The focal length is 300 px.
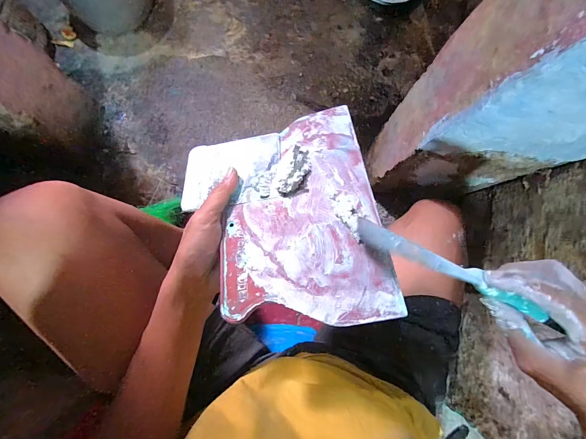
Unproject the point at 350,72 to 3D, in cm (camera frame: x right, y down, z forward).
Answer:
(15.3, -39.3, 81.1)

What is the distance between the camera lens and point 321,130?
307mm

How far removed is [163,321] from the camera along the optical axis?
28.4 centimetres

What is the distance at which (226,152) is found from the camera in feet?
1.06

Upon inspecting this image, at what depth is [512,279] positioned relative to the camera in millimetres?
211

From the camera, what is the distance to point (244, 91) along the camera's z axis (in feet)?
2.50

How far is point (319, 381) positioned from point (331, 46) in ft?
2.63

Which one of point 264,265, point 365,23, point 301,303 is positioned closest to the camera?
point 301,303

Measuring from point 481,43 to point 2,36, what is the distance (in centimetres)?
65.9

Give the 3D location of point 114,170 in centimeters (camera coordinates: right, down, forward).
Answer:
(-41.4, -11.3, 70.3)

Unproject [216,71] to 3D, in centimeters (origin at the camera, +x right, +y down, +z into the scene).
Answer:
(-19.4, -37.5, 76.8)

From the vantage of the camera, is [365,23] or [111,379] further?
[365,23]

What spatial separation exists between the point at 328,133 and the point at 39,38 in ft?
2.67

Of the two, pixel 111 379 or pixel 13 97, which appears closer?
pixel 111 379

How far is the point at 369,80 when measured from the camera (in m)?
0.81

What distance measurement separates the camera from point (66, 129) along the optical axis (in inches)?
24.56

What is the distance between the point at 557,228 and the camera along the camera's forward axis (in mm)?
413

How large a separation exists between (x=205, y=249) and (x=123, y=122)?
1.972ft

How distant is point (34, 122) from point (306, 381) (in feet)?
2.10

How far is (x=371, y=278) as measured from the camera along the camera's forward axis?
0.23 m

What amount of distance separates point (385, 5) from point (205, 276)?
3.020 feet

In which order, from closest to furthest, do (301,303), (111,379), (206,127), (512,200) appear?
(301,303), (111,379), (512,200), (206,127)

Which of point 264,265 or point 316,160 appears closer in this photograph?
point 264,265
